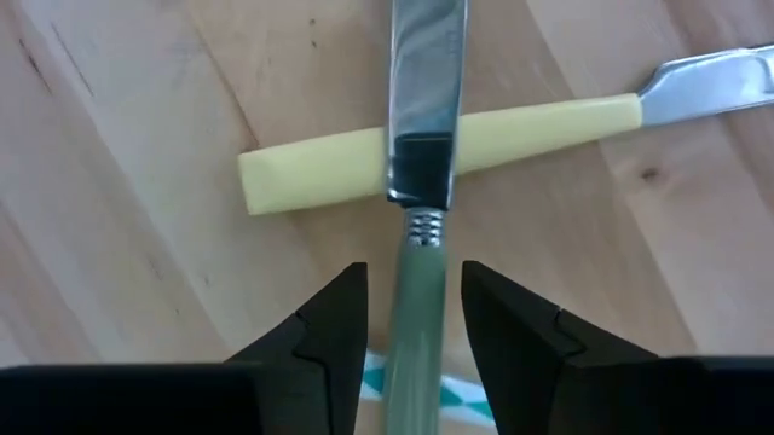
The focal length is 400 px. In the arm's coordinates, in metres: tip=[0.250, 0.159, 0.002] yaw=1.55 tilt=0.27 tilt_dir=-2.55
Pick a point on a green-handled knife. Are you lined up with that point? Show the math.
Green-handled knife: pixel (414, 317)
Where the gripper would land: (423, 282)
Offset right in the image ≈ -0.003 m
Offset up in the image ≈ -0.009 m
Image right, in the arm's axes = (cos(yaw), sin(yaw)) = (cos(1.55), sin(1.55)) = (0.021, 1.000)
Image up, in the arm's axes = (-sin(yaw), cos(yaw)) = (-1.000, 0.021)
Move = offset right × image right + offset up × image up = -0.003 × (0.021, 1.000) + (-0.009) × (-1.000, 0.021) = (0.009, -0.003) m
Goal = tip + move = (0.250, 0.159) + (0.009, -0.003) = (0.259, 0.156) m
Length of the move = √(0.009² + (-0.003)²) = 0.009 m
Lined up (within 0.02 m)? 0.009 < 0.02, so yes
